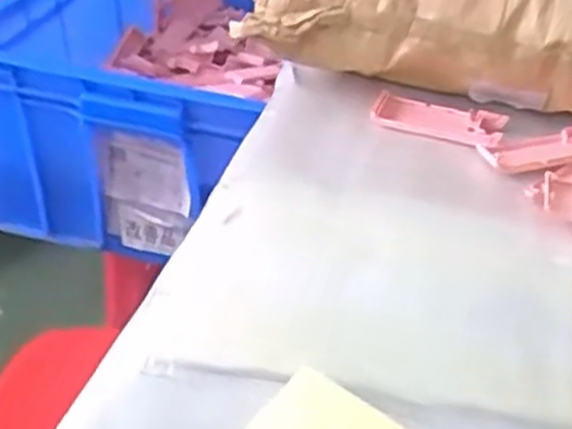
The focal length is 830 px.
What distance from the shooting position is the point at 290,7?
25.19 inches

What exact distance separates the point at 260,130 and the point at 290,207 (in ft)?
0.312

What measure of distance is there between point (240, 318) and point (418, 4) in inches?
10.99

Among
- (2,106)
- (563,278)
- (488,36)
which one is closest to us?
(563,278)

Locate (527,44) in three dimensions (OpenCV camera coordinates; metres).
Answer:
(0.173, -0.123, 0.584)

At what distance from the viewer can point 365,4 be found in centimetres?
61.4

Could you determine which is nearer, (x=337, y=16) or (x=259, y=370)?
(x=259, y=370)

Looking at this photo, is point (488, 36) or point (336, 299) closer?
point (336, 299)

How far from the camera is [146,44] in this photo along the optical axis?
122.2 cm

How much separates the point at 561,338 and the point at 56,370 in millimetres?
465

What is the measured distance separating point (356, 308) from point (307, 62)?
0.261 metres

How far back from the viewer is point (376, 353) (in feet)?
1.516

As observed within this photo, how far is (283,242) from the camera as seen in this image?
0.537 m

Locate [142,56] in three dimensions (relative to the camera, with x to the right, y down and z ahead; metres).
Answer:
(-0.200, -0.222, 1.201)

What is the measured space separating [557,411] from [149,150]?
54.9 centimetres

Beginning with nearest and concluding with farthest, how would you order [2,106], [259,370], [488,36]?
[259,370]
[488,36]
[2,106]

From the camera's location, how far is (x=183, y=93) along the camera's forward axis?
31.19 inches

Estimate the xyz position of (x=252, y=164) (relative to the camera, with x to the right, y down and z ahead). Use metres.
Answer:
(-0.024, -0.035, 0.603)

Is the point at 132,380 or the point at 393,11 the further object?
the point at 393,11

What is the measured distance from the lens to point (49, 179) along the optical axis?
3.038 ft

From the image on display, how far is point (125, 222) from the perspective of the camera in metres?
0.932

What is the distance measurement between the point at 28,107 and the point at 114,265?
2.022 feet

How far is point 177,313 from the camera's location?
48.2cm
